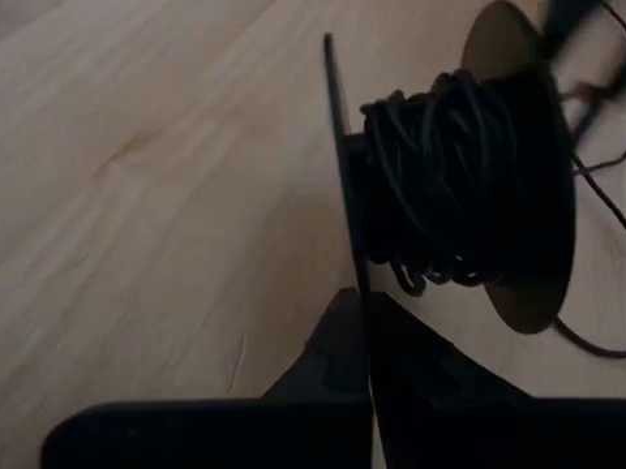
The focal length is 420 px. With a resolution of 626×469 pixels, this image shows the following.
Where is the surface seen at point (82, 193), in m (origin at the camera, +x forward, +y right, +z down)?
(0.106, -0.057, -0.010)

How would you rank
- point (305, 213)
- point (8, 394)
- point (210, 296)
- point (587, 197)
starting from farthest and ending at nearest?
point (587, 197)
point (305, 213)
point (210, 296)
point (8, 394)

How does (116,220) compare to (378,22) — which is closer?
(116,220)

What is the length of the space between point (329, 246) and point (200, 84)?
65 mm

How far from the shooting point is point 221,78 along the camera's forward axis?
0.137 metres

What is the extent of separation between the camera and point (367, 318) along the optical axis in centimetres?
8.7

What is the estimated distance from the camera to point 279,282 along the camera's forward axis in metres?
0.114

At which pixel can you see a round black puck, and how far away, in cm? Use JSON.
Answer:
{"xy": [524, 170], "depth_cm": 8.0}

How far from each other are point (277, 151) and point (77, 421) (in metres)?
0.105

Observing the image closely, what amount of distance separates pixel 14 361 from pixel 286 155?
3.38 inches

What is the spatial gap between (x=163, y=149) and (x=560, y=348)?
0.140 meters

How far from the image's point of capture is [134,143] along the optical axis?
11.7 cm

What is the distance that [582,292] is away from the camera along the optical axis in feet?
0.500

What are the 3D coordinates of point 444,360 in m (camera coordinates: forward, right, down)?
(0.068, 0.022, 0.021)

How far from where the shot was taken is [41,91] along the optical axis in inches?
4.51

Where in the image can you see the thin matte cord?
(445, 170)

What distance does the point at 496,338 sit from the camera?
0.130 metres

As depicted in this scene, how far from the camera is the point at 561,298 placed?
79 millimetres

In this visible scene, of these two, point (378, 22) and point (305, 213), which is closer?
point (305, 213)
